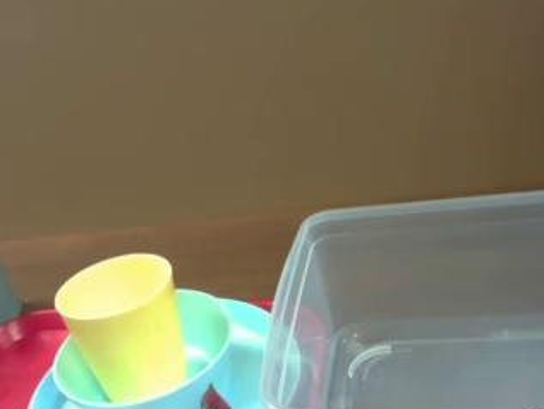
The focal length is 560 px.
**Which one is closer up, the surface at column 43, row 79 or the surface at column 227, row 384?**
surface at column 227, row 384

**Please estimate how far the surface at column 393, row 210 lies from the surface at column 227, row 384. Report lengths in cm. Leave out the unit.**
15.4

**Could you estimate how far the surface at column 66, row 255 is from the camera? Report lengths in cm. Leave out the unit.**
63.0

